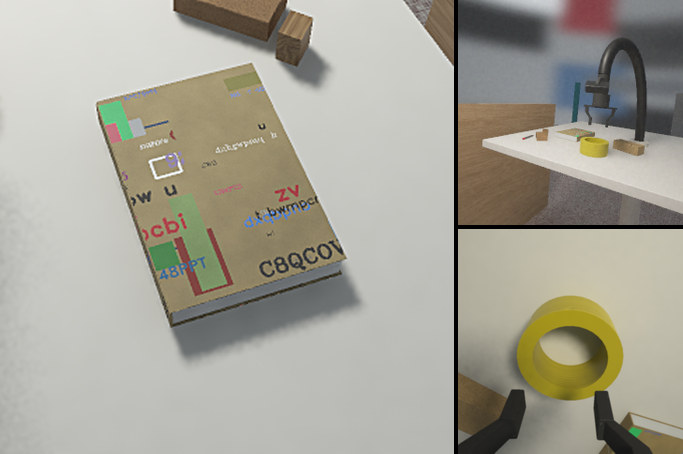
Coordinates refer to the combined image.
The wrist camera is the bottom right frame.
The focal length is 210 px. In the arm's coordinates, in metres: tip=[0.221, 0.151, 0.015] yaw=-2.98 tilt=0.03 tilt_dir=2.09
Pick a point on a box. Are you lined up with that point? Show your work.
Box: at (461, 401)
Spot straight below the gripper: (564, 337)
Offset right in the image: about -0.123 m
Offset up in the image: about -0.069 m
Image right, in the arm's axes = (cos(yaw), sin(yaw)) = (cos(-2.98), sin(-2.98)) = (-0.987, -0.161)
Image up, in the arm's axes = (-sin(yaw), cos(yaw)) = (0.161, -0.987)
Move = offset right * image right + offset up * image up = -0.123 * (-0.987, -0.161) + (-0.069) * (0.161, -0.987) = (0.110, 0.088) m
New position = tip + move = (0.221, 0.151) + (0.110, 0.088) = (0.331, 0.239) m
Distance to move = sqrt(0.110^2 + 0.088^2) = 0.141 m
Lined up (within 0.02 m)? 0.141 >= 0.02, so no
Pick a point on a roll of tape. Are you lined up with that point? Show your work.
Roll of tape: at (570, 375)
Spot straight below the gripper: (564, 337)
Offset right in the image: about 0.007 m
Offset up in the image: about -0.039 m
Image right, in the arm's axes = (cos(yaw), sin(yaw)) = (cos(-2.98), sin(-2.98)) = (-0.987, -0.161)
Image up, in the arm's axes = (-sin(yaw), cos(yaw)) = (0.161, -0.987)
Move = offset right * image right + offset up * image up = 0.007 * (-0.987, -0.161) + (-0.039) * (0.161, -0.987) = (-0.013, 0.037) m
New position = tip + move = (0.221, 0.151) + (-0.013, 0.037) = (0.208, 0.188) m
Distance to move = sqrt((-0.013)^2 + 0.037^2) = 0.039 m
Lined up (within 0.02 m)? 0.039 >= 0.02, so no
